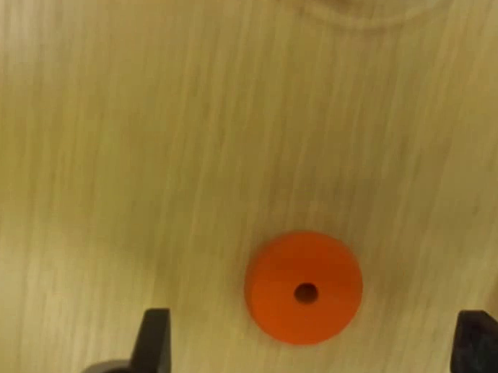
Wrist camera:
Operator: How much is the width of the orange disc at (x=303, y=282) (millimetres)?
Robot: 36
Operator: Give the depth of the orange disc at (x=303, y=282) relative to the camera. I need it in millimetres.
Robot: 164
